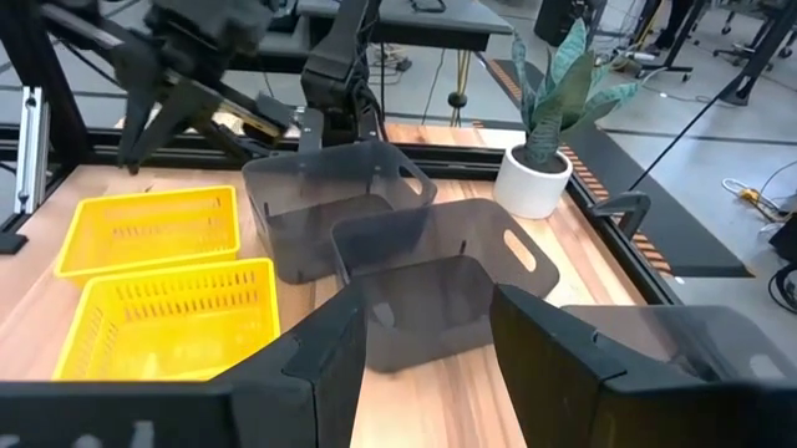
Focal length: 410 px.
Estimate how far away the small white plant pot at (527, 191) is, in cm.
54.9
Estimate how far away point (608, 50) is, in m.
3.749
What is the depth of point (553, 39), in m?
4.062
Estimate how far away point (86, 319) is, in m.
0.321
